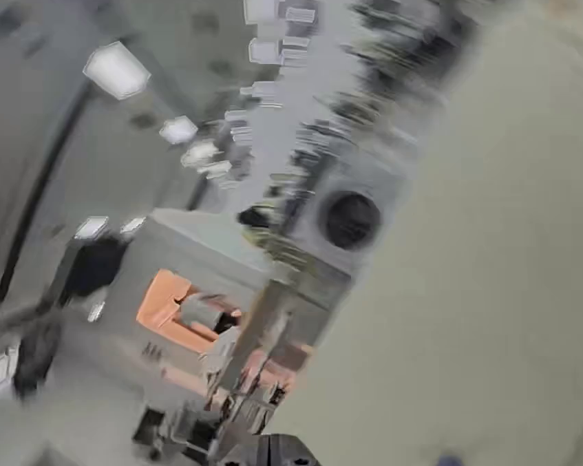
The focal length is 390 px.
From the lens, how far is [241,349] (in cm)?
233.0

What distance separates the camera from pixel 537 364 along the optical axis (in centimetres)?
33.2

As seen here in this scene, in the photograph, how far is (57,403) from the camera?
204.10 inches

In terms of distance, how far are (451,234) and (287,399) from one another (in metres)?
0.793

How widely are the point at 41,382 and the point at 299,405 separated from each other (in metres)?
6.707

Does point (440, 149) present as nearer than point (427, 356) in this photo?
No

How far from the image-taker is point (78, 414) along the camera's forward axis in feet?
17.009

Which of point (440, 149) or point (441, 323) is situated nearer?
point (441, 323)

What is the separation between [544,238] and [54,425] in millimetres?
6481

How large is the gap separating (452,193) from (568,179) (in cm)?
33.7

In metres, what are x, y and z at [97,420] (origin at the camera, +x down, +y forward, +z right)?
(3.001, 5.266, -3.119)

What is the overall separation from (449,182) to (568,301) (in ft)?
1.596

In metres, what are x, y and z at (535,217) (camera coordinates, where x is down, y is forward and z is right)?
(-0.026, 0.445, 0.316)

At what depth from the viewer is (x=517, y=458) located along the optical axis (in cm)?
28.9

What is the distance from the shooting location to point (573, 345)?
0.983ft

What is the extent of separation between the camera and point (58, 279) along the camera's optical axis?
18.655 ft

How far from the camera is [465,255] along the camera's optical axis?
0.582 m

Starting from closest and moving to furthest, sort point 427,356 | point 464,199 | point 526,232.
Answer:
point 526,232 < point 427,356 < point 464,199

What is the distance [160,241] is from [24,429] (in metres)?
4.165

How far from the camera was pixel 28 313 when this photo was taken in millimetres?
4795

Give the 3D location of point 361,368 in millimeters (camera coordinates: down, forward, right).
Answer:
(280, 772, 148)

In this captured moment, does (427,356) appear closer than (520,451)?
No

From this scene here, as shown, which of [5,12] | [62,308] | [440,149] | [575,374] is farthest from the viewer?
[62,308]
